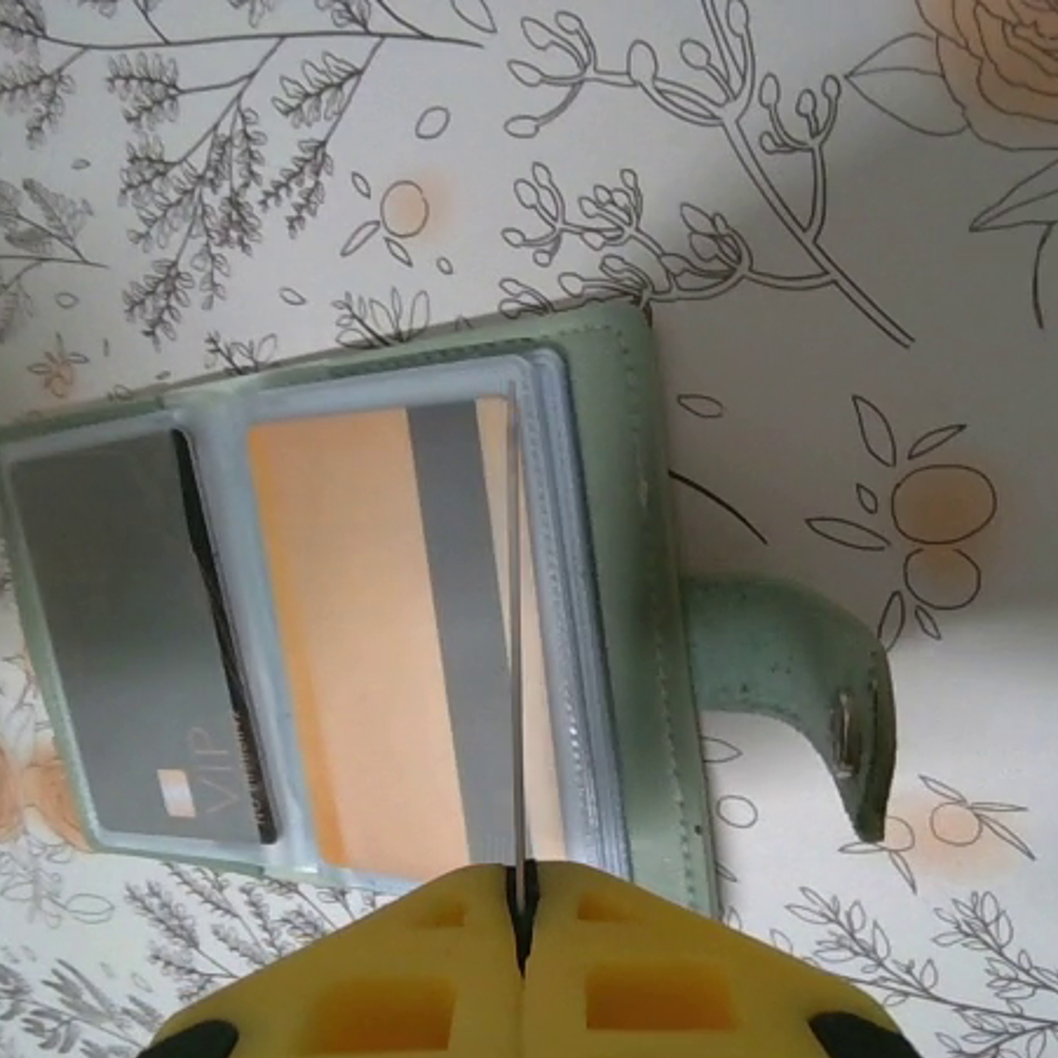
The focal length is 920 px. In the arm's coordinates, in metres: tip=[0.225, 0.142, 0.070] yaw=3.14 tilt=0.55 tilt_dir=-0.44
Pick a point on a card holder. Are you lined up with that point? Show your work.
Card holder: at (658, 599)
Going straight down, the gripper lands at: (694, 719)
Error right in the image ≈ -0.006 m
Error up in the image ≈ 0.019 m
Image right, in the arm's axes = (cos(yaw), sin(yaw)) = (cos(3.14), sin(3.14)) = (-1.000, 0.002)
Image up, in the arm's axes = (-sin(yaw), cos(yaw)) = (-0.002, -1.000)
Move = error right × image right + error up × image up = -0.006 × (-1.000, 0.002) + 0.019 × (-0.002, -1.000) = (0.006, -0.019) m
New position = tip + move = (0.225, 0.142) + (0.006, -0.019) = (0.231, 0.123) m
Distance to move = √(0.006² + (-0.019)²) = 0.01992 m
Lined up (within 0.02 m)? 0.01992 < 0.02, so yes
